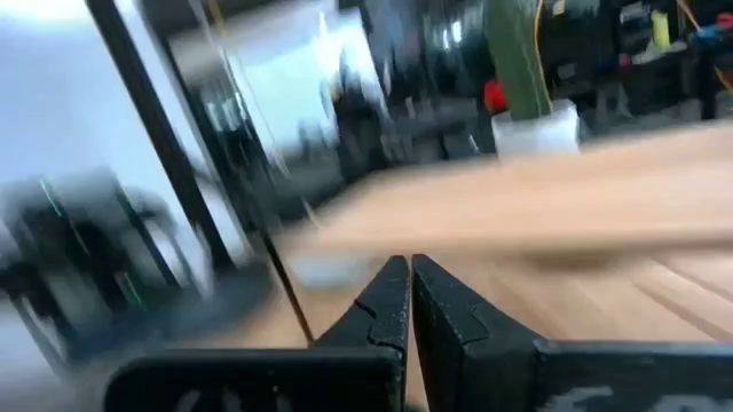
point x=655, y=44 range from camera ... 2.71 metres
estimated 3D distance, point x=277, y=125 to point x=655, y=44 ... 3.17 metres
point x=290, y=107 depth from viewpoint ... 3.58 metres
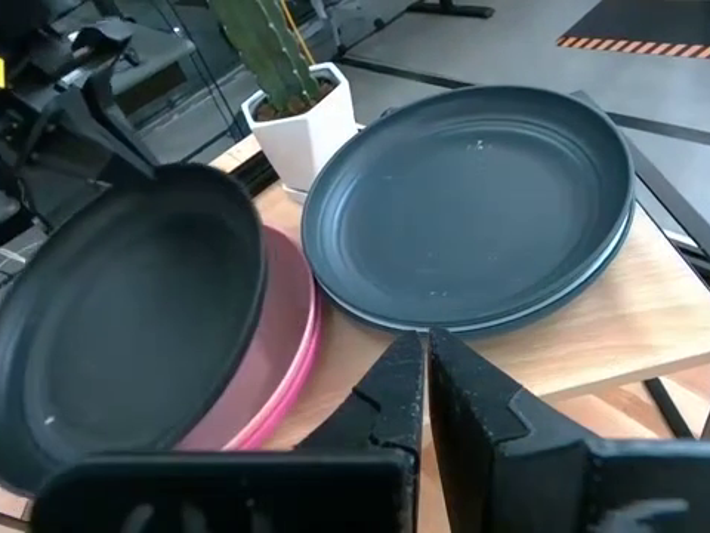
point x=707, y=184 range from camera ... 1.58 metres
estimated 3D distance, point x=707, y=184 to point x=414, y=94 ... 1.64 metres
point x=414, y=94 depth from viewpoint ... 2.77 metres
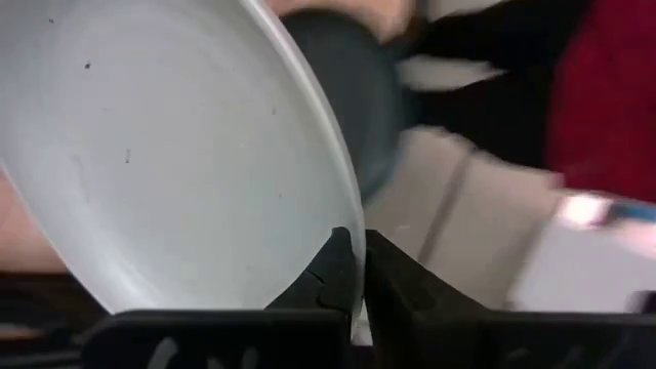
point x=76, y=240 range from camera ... 0.16 metres
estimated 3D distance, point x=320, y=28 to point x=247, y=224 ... 0.23 metres
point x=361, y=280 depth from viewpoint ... 0.09 metres
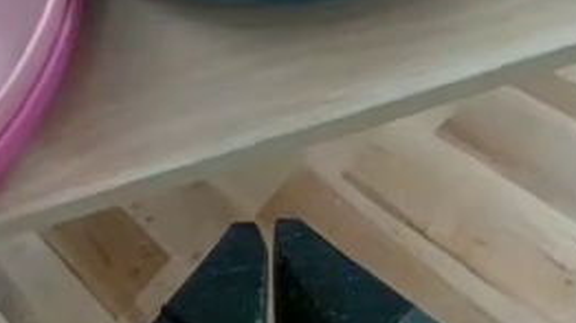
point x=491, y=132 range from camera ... 0.37 metres
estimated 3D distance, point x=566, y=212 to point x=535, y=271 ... 0.03 metres
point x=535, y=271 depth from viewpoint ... 0.33 metres
